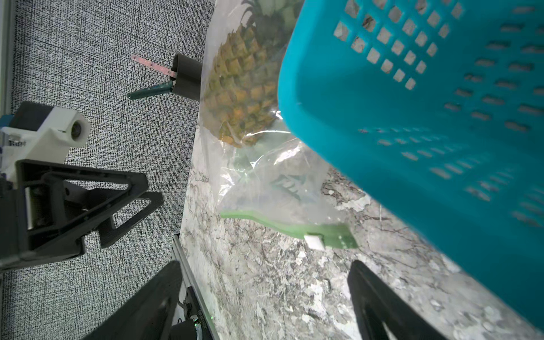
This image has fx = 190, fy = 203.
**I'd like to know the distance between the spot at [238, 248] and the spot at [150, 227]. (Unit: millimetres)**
433

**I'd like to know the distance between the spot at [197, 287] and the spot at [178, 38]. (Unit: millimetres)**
620

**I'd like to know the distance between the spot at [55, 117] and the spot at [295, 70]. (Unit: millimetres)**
237

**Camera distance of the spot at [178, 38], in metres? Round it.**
0.54

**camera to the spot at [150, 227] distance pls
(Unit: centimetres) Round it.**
61

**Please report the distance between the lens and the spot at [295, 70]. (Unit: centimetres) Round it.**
9

